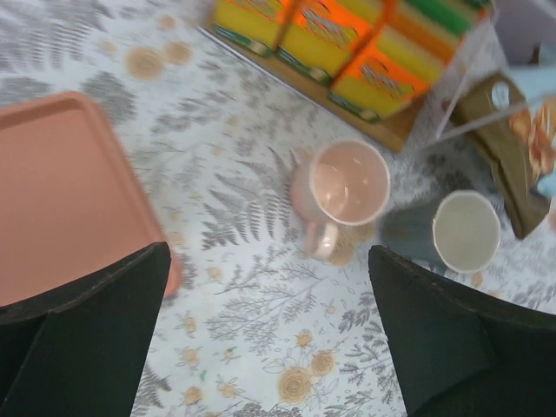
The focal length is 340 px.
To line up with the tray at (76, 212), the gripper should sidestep left.
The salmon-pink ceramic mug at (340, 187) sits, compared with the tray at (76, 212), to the right in the photo.
